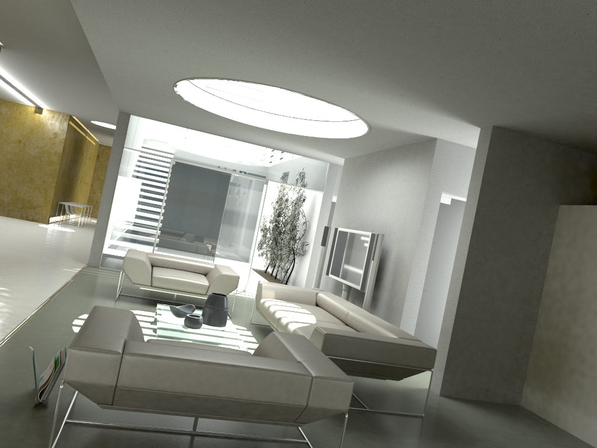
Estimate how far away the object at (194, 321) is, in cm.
494.9
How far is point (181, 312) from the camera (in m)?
5.232
